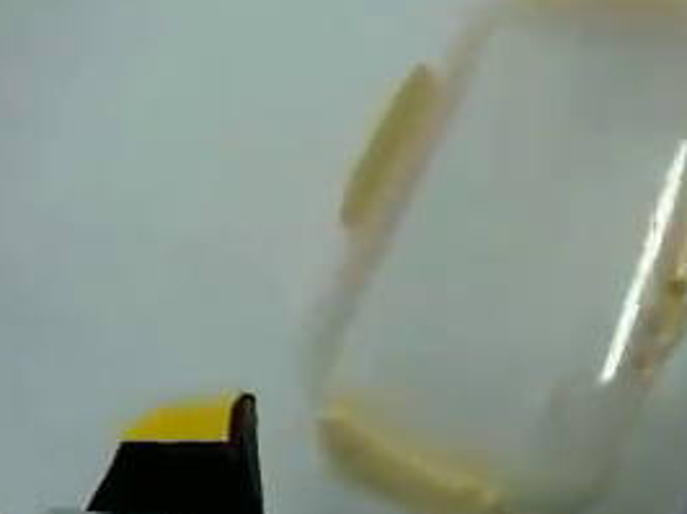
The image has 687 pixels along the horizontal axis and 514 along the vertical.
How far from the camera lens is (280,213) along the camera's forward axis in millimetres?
225

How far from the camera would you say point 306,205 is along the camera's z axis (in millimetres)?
220

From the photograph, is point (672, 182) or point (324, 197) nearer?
point (672, 182)

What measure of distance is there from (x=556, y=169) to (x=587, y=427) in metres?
0.087

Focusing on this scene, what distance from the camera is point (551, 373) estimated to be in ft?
0.514

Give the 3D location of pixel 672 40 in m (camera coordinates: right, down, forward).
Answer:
(0.119, -0.078, 0.163)

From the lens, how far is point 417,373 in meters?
0.178

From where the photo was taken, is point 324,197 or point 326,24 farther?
point 326,24

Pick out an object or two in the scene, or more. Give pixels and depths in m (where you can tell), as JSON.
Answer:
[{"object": "clear container", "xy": [528, 244]}, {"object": "white table", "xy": [127, 166], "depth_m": 0.290}]

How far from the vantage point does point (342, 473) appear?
0.181 metres

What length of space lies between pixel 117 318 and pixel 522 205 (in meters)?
0.199

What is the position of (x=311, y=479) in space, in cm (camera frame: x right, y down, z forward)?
(-1.6, 7.9, 18.6)

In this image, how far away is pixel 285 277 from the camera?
0.215 m

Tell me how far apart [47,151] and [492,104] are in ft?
1.033

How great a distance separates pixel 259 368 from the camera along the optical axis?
0.209 m

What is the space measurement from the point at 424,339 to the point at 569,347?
0.155ft

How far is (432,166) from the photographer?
197 millimetres

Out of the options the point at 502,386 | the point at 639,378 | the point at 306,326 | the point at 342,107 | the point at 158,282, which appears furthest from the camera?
the point at 158,282
